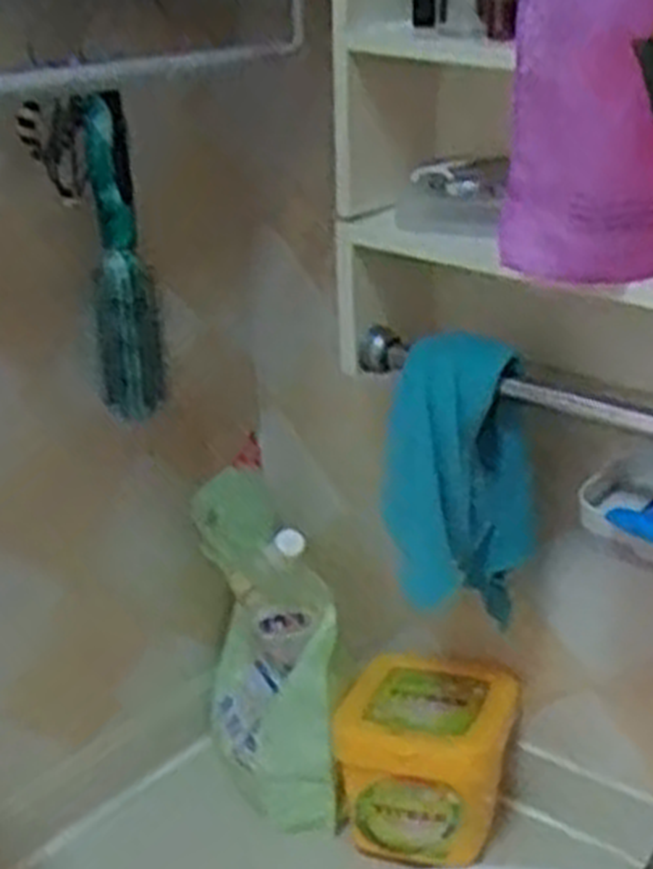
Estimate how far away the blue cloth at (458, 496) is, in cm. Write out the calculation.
Edge pixels: (498, 340), (498, 623)
Physical span ≈ 18.0 cm
Span in the image = 623 − 340 = 283 px
Focal length ≈ 1230 px
Distance from the camera = focal length × physical span ÷ span in the image = 1230 × 18.0 ÷ 283 = 78.2 cm
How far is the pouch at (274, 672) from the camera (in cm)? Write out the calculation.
Edge pixels: (258, 471), (290, 832)
Physical span ≈ 27.3 cm
Span in the image = √((290 − 258)² + (832 − 471)²) = 362 px
Distance from the camera = focal length × physical span ÷ span in the image = 1230 × 27.3 ÷ 362 = 92.8 cm
